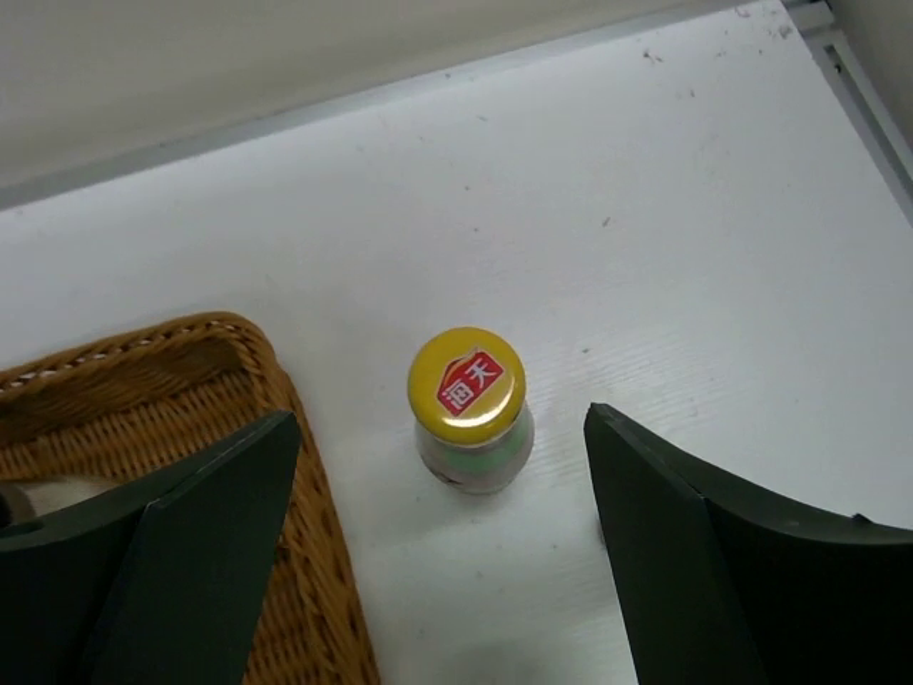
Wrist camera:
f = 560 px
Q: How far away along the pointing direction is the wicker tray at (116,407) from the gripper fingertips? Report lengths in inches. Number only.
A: 4.3
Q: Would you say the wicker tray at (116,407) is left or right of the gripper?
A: left
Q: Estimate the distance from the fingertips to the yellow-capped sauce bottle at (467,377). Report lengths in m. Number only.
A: 0.014
